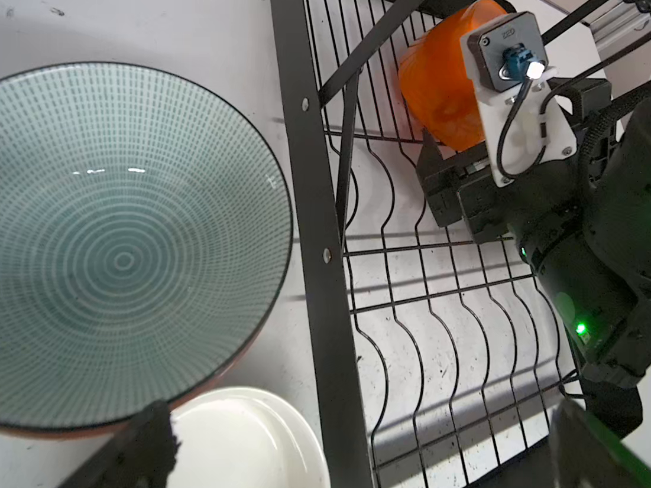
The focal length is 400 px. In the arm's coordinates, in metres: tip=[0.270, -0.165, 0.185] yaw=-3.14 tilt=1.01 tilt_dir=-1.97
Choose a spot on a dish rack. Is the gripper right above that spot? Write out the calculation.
Dish rack: at (439, 337)
Going straight down, the gripper lands at: (190, 399)
Offset right in the image ≈ 0.183 m
Offset up in the image ≈ 0.039 m
Image right, in the arm's axes = (cos(yaw), sin(yaw)) = (cos(-3.14), sin(-3.14)) = (-1.000, -0.002)
Image up, in the arm's axes = (-sin(yaw), cos(yaw)) = (0.002, -1.000)
Move = offset right · image right + offset up · image up = 0.183 · (-1.000, -0.002) + 0.039 · (0.002, -1.000) = (-0.183, -0.039) m
Target = tip + move = (0.270, -0.165) + (-0.183, -0.039) = (0.087, -0.204) m
Distance to move = √((-0.183)² + (-0.039)²) = 0.187 m
Lined up (within 0.02 m)? 0.187 ≥ 0.02, so no
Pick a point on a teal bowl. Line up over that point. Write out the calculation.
Teal bowl: at (72, 238)
Going straight down, the gripper lands at: (190, 399)
Offset right in the image ≈ -0.070 m
Offset up in the image ≈ 0.055 m
Image right, in the arm's axes = (cos(yaw), sin(yaw)) = (cos(-3.14), sin(-3.14)) = (-1.000, -0.002)
Image up, in the arm's axes = (-sin(yaw), cos(yaw)) = (0.002, -1.000)
Move = offset right · image right + offset up · image up = -0.070 · (-1.000, -0.002) + 0.055 · (0.002, -1.000) = (0.070, -0.055) m
Target = tip + move = (0.270, -0.165) + (0.070, -0.055) = (0.340, -0.220) m
Distance to move = √(0.070² + (-0.055)²) = 0.089 m
Lined up already (within 0.02 m)? 0.089 ≥ 0.02, so no
